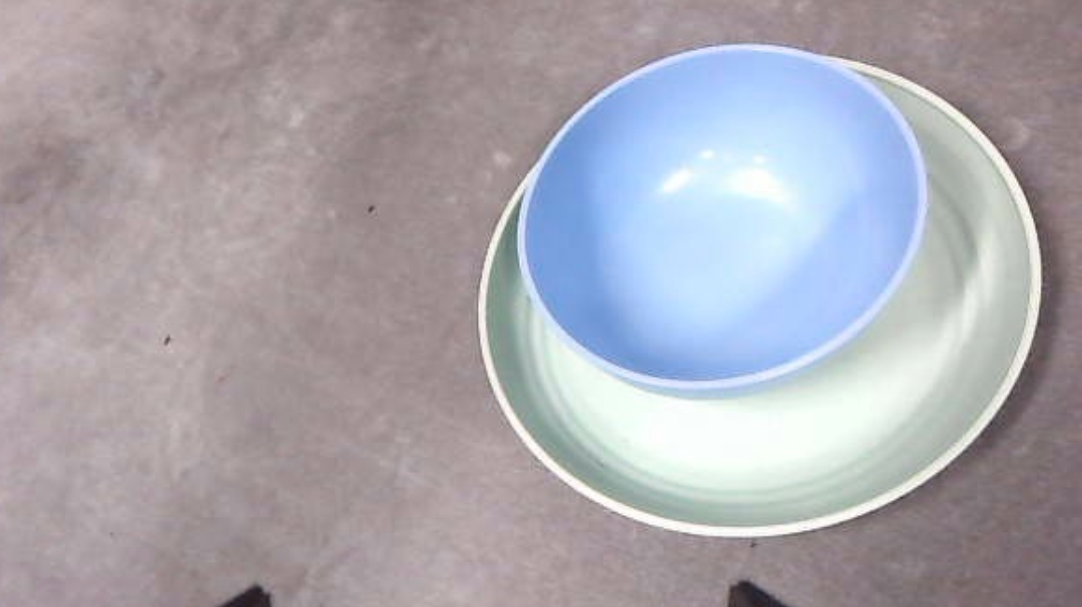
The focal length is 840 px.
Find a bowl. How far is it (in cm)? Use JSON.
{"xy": [722, 215], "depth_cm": 35.9}
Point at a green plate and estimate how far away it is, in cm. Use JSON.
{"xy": [810, 451], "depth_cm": 31.1}
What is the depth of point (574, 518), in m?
0.332
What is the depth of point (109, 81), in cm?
50.8
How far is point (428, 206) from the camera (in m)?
0.405
